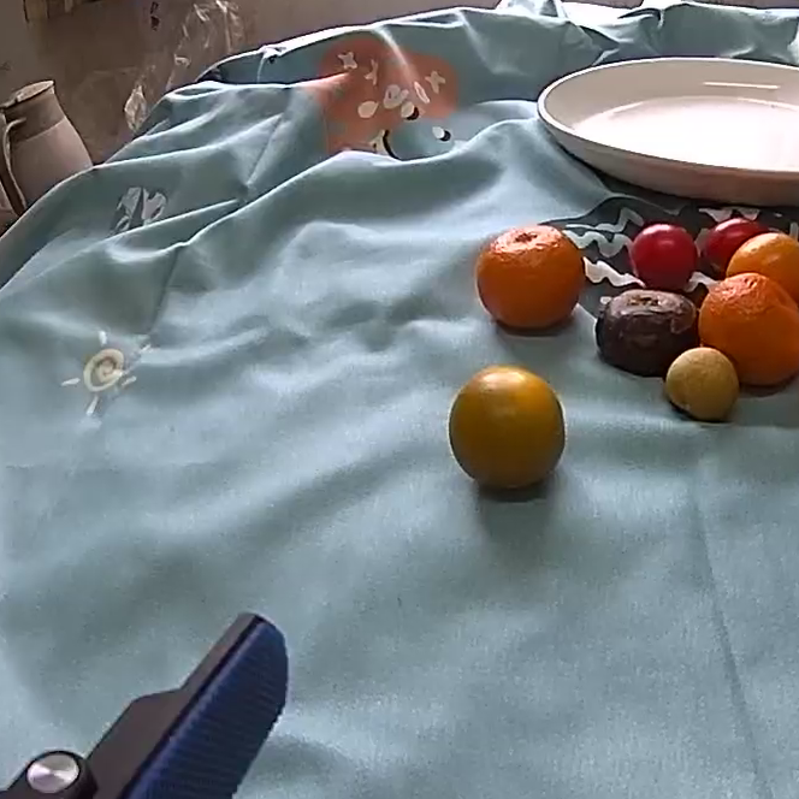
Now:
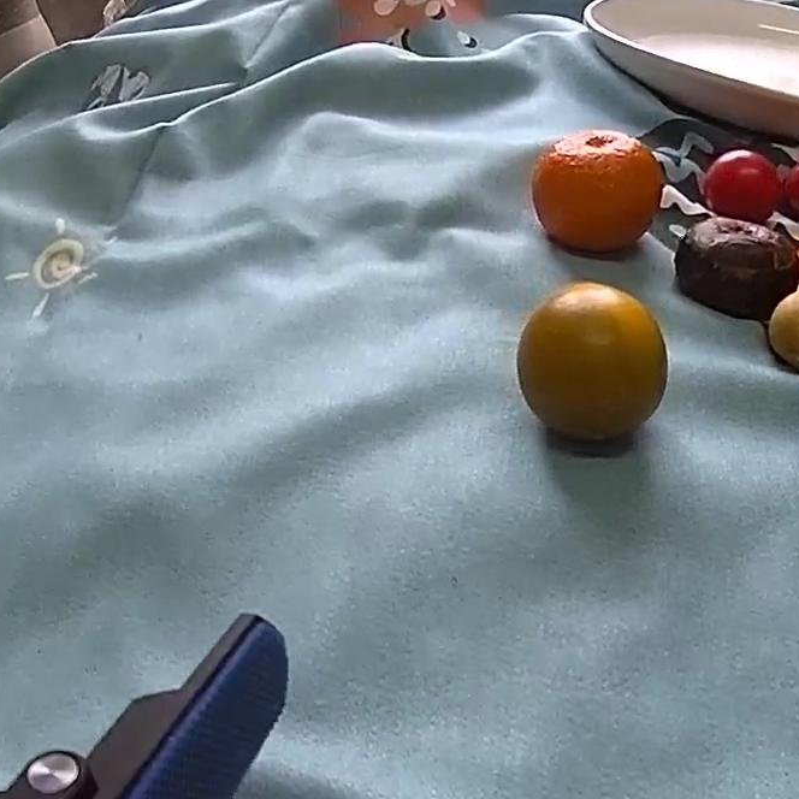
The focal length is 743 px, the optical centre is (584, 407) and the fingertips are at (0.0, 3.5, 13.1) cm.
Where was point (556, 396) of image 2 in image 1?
[476, 458]
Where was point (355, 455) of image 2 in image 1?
[334, 512]
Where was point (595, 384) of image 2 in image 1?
[503, 447]
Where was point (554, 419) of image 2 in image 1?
[478, 475]
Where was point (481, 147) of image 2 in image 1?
[441, 245]
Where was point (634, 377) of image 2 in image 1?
[533, 440]
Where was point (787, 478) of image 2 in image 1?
[667, 509]
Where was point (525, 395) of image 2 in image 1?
[456, 458]
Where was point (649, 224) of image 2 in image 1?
[577, 300]
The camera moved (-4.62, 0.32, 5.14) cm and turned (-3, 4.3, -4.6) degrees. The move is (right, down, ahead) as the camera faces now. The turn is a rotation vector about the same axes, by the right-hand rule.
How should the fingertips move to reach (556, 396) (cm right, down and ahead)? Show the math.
Same point in image 1: (476, 458)
Lens distortion: small
With the camera's turn undone = (476, 458) rotated by (3, -4.3, 4.6) degrees = (416, 408)
Parallax in x = 416 - 556 = -140 px
Pixels from centre = 416 - 584 = -168 px
Depth = (focal length * move right - pixels from centre * move ahead) / parallax = (743 * (-4.62) - (-168) * 5.14) / (-140) = (-3432.66 - (-863.52)) / (-140) = -2569.14 / (-140) = 18.4 cm
Right of the camera = (x - centre x) * depth / focal length = (556 - 584) * 18.4 / 743 = -0.7 cm
Down from the camera = (y - centre y) * depth / focal length = (396 - 407) * 18.4 / 743 = -0.3 cm
Offset = (right, down, depth) - fingertips = (-0.7, -0.3, 18.4) - (0.0, 3.5, 13.1) = (-0.7, -3.8, 5.3) cm
Between the fingers? no
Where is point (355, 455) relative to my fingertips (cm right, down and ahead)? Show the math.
Same point in image 1: (334, 512)
Lens distortion: too large to triangulate
Depth ~ 18.0 cm
Right of the camera ~ -5.7 cm
Down from the camera ~ 1.2 cm
Offset = (right, down, depth) - fingertips = (-5.7, 1.2, 18.0) - (0.0, 3.5, 13.1) = (-5.7, -2.3, 4.9) cm
Between the fingers? no
